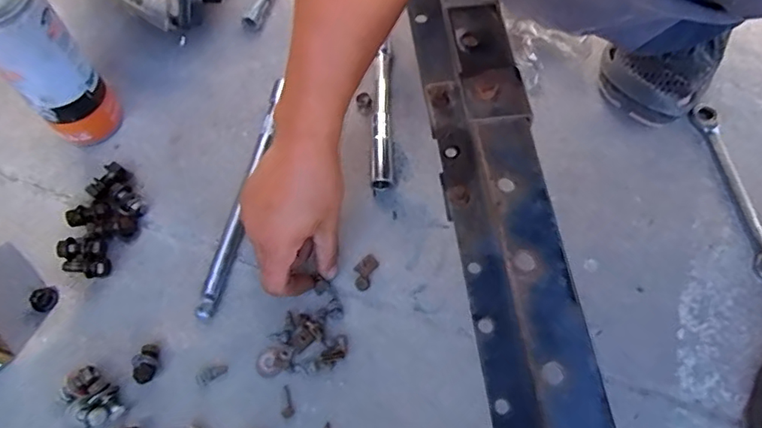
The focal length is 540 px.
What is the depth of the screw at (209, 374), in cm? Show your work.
Edges: (197, 384), (227, 365)
Actual span ≈ 2.9 cm
Span in pixels = √((227 - 197)² + (384 - 365)²) = 36 px
Depth = focal length × actual span / span in pixels = 540 × 2.9 / 36 = 43.5 cm
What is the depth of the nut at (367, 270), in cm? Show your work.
Edges: (371, 254), (357, 289)
Actual span ≈ 3.4 cm
Span in pixels = √((371 - 357)² + (289 - 254)²) = 38 px
Depth = focal length × actual span / span in pixels = 540 × 3.4 / 38 = 48.3 cm
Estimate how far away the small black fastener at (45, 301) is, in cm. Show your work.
Edges: (28, 299), (58, 299)
Actual span ≈ 2.5 cm
Span in pixels = 58 - 28 = 30 px
Depth = focal length × actual span / span in pixels = 540 × 2.5 / 30 = 45.0 cm
